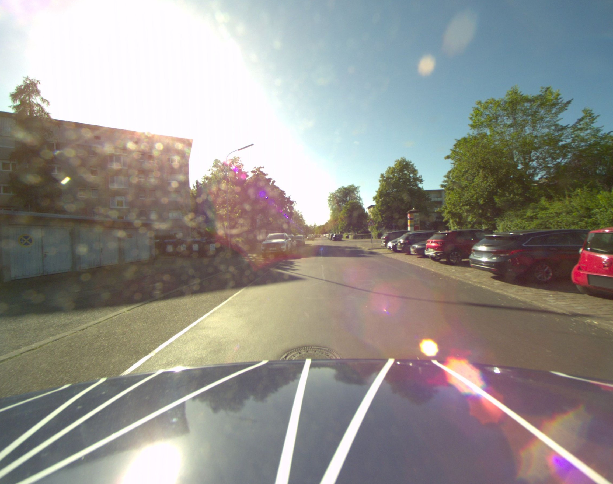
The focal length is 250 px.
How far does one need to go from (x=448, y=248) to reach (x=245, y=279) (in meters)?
8.67

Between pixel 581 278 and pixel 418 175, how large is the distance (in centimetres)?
5564

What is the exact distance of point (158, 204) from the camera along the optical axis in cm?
3496

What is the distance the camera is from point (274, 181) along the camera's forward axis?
38.2m

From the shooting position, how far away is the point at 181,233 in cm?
3684

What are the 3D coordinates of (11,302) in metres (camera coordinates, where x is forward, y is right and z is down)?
(7.40, -8.73, 1.78)

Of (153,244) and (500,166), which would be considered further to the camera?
(153,244)

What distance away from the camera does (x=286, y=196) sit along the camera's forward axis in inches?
1711

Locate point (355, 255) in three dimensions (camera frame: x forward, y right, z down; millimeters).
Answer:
(19011, 3819, 1028)

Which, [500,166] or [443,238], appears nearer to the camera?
[443,238]

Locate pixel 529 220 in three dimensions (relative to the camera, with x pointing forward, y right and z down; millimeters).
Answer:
(13312, 12262, -1195)

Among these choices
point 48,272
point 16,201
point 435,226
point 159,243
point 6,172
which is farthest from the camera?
point 435,226

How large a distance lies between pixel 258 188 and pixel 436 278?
1013 inches

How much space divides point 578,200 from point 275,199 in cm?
3164

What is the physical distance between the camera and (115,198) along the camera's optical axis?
32771 millimetres

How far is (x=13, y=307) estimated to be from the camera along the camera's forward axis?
6619 millimetres

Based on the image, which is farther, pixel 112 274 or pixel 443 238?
pixel 112 274

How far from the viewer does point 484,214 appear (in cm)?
1661

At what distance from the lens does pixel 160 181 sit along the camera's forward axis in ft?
117

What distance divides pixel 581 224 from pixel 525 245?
736cm

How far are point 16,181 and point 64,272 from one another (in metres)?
21.7

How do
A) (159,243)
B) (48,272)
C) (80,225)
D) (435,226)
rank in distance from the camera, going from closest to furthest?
(48,272) → (80,225) → (159,243) → (435,226)

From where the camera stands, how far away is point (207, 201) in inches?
972
